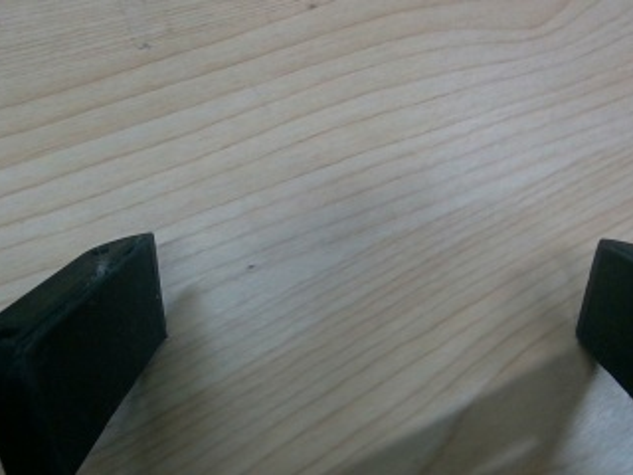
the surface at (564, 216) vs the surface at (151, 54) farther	The surface at (151, 54).
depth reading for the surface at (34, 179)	117 mm.
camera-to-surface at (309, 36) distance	137 mm.
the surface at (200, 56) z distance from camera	135 mm.
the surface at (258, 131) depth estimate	121 mm.
